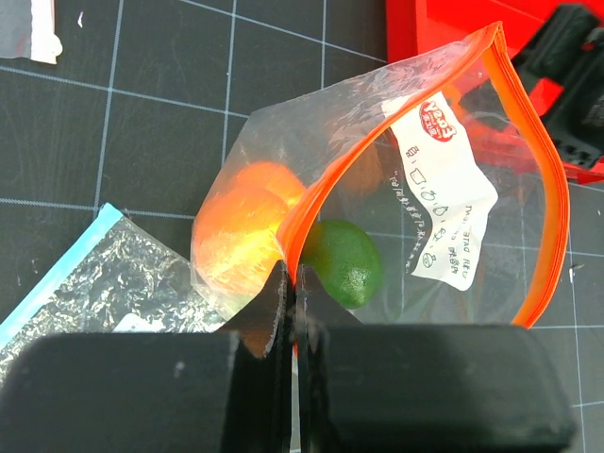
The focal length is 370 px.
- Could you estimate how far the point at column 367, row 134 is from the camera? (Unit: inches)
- approximately 5.0 in
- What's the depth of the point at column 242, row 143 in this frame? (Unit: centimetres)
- approximately 34.8 cm
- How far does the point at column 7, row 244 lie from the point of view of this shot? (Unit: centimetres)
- approximately 28.1 cm
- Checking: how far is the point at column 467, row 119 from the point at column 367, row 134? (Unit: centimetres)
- approximately 7.0 cm
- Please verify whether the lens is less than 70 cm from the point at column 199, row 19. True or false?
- true
